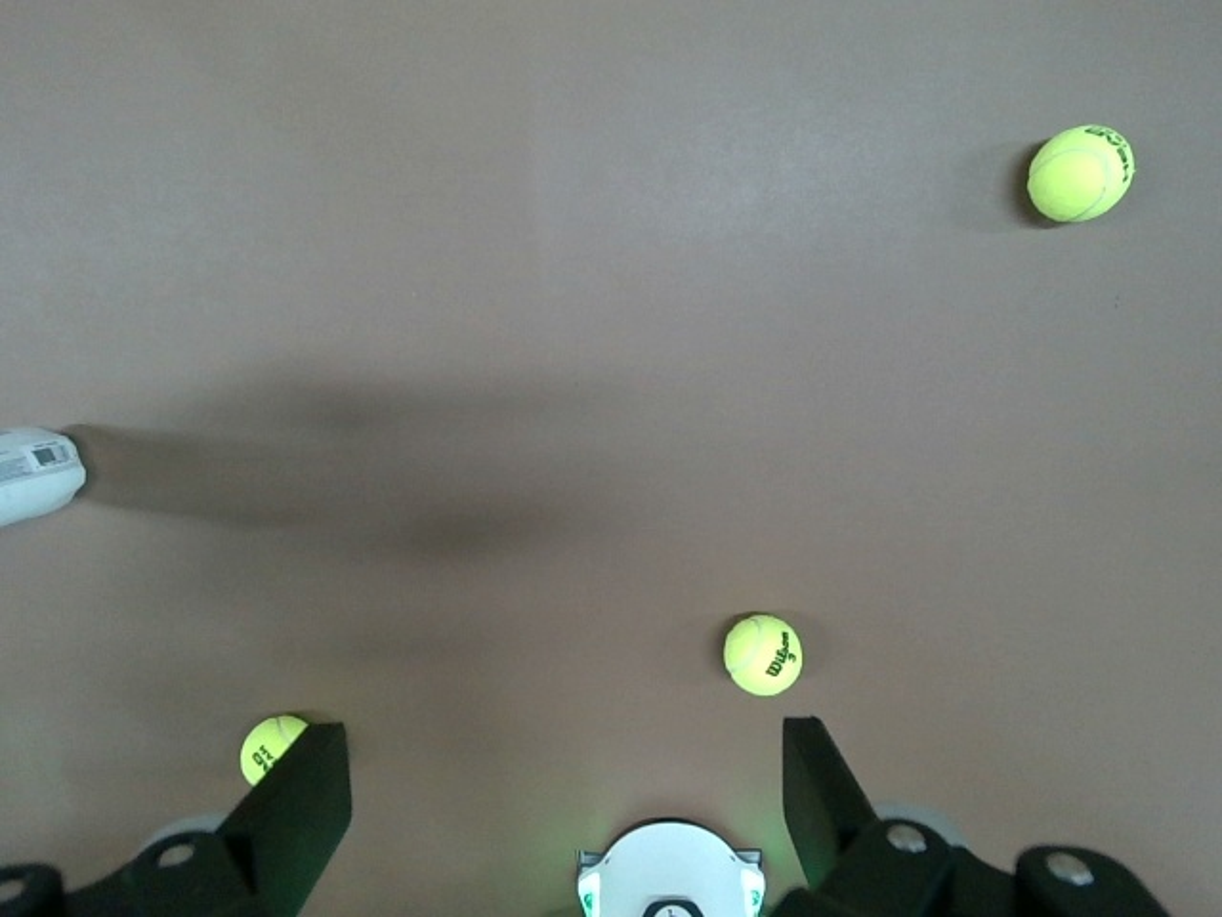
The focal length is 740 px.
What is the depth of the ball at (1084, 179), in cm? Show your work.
Real span: about 6.4 cm
Endpoints: (1062, 135), (1101, 213)
Span in the image = sqrt((1101 - 1062)^2 + (213 - 135)^2) = 87 px
Distance from the camera = focal length * real span / span in the image = 740 * 6.4 / 87 = 54.4 cm
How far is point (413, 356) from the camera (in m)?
0.630
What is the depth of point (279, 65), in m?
0.572
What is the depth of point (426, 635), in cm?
69.9
